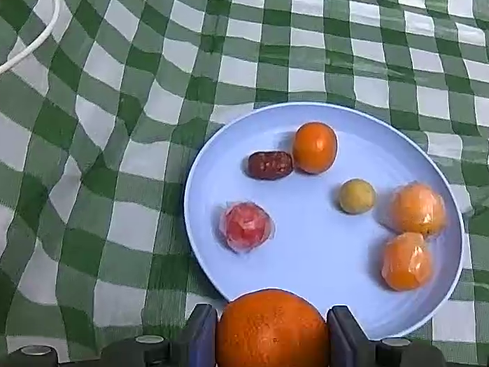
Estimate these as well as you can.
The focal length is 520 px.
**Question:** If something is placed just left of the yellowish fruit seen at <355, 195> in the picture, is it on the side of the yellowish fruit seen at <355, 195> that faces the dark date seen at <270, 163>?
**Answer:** Yes.

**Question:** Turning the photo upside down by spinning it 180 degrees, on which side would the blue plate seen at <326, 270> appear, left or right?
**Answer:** Left.

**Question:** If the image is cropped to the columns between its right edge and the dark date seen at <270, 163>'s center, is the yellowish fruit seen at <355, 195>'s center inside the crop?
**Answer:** Yes.

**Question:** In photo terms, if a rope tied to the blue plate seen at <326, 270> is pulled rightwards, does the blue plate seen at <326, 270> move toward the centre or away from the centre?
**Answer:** Away from the centre.

